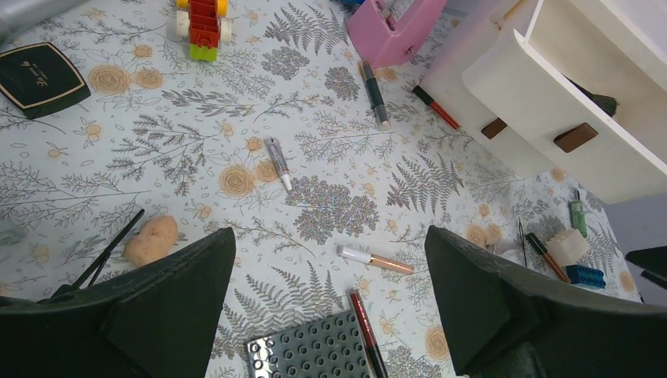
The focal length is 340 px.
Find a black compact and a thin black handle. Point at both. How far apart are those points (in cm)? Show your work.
Black compact: pixel (39, 79), depth ≈ 33.5 cm
Thin black handle: pixel (110, 248), depth ≈ 32.2 cm
Gap across the image ≈ 18.5 cm
Depth gap = 33.5 − 32.2 = 1.3 cm
Total distance = √(gap across the image² + depth gap²) = √(18.5² + 1.3²) = 18.5 cm
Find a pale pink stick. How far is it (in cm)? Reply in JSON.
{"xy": [377, 259], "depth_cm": 42.6}
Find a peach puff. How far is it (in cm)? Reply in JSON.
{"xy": [150, 239], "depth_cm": 31.3}
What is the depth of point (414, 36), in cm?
52.8
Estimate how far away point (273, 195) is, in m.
0.413
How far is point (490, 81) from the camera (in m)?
0.375
